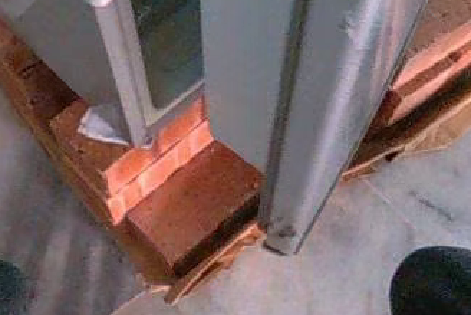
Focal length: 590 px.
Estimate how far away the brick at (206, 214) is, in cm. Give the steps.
Actual size ≈ 10.3 cm
Edges: (172, 174), (226, 238)
Apparent size = √((226 − 172)² + (238 − 174)²) = 84 px
Depth = focal length × actual size ÷ apparent size = 590 × 10.3 ÷ 84 = 72.3 cm
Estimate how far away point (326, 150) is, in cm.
35.2
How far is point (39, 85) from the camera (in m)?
0.73
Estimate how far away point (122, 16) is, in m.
0.39
